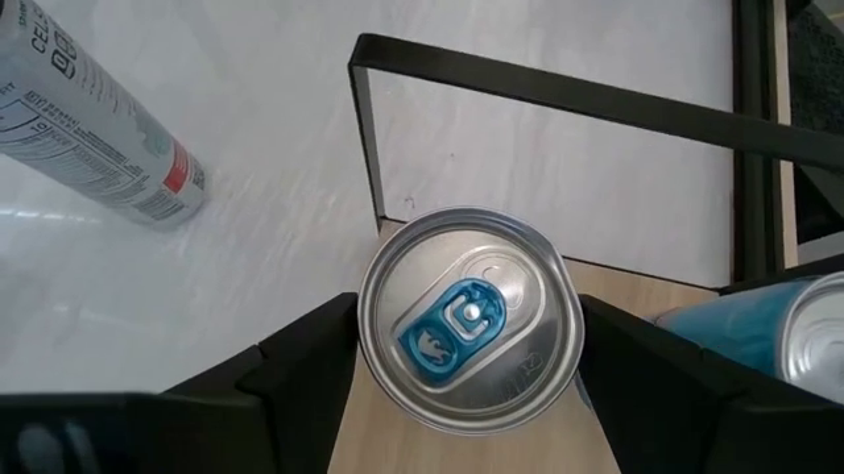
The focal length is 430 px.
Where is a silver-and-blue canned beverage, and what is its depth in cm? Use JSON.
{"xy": [772, 327], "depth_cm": 10.8}
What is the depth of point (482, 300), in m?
0.089
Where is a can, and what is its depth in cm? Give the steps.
Pixel: (470, 316)
Endpoints: (426, 214), (511, 427)
Span in pixels = sqrt((511 - 426)^2 + (427 - 214)^2) = 229 px
Real span: about 4.7 cm
Distance = focal length * real span / span in pixels = 430 * 4.7 / 229 = 8.8 cm
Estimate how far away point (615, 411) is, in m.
0.084
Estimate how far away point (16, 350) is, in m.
0.257
